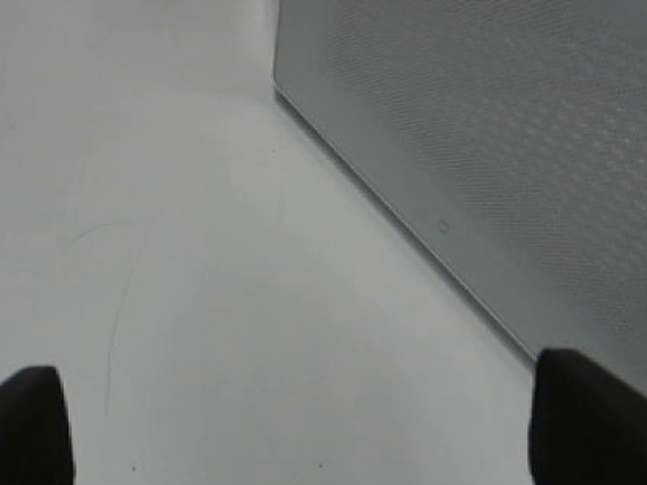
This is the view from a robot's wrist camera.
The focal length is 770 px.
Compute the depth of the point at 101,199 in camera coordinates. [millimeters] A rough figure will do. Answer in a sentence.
Its depth is about 465 millimeters.

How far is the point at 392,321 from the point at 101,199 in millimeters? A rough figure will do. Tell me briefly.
Looks like 191 millimeters.

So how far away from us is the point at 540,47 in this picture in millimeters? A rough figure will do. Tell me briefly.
Roughly 319 millimeters.

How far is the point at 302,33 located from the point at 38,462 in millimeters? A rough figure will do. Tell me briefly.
Somewhere around 399 millimeters.

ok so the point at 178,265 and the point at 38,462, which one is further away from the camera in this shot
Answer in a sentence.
The point at 178,265 is further away.

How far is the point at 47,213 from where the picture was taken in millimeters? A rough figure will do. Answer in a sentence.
That's 454 millimeters.

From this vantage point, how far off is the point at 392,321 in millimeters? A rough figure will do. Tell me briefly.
About 429 millimeters.

